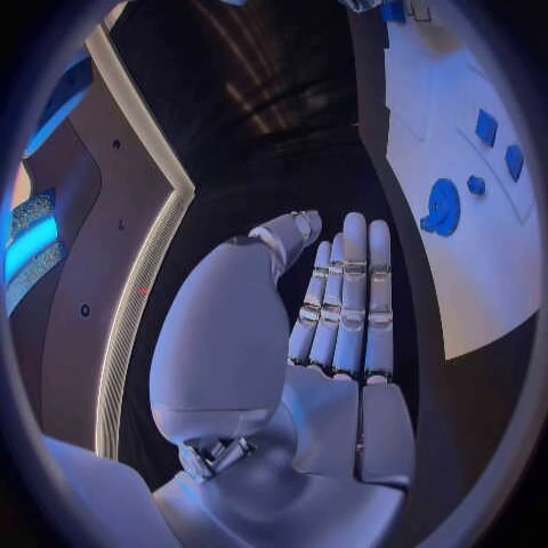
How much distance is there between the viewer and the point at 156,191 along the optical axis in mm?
1238

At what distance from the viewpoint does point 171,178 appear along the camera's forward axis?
1370 mm

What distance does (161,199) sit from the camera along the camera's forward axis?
1.280m

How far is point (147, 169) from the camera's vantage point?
1.132m

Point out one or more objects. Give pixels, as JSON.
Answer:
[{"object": "board", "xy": [456, 252]}]
